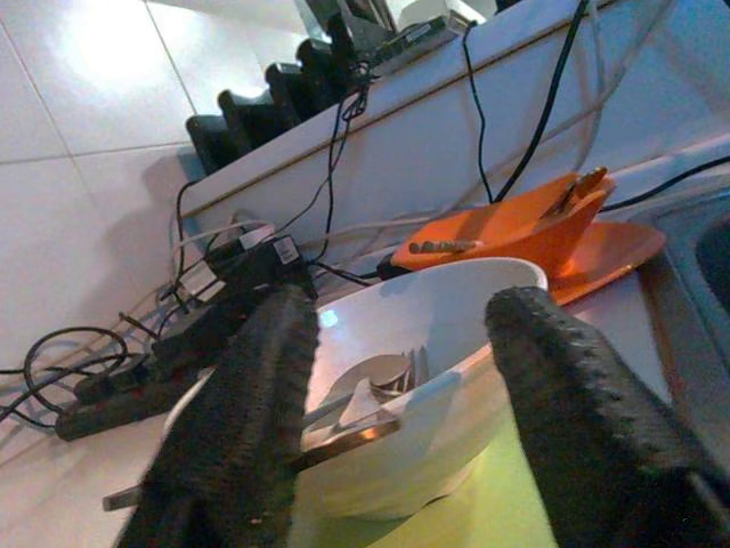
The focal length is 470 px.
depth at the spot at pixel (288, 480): 0.072 metres
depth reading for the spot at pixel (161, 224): 0.752 metres
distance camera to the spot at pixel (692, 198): 0.410 metres
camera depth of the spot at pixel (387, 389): 0.213 metres
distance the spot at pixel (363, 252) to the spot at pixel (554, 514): 0.578 metres
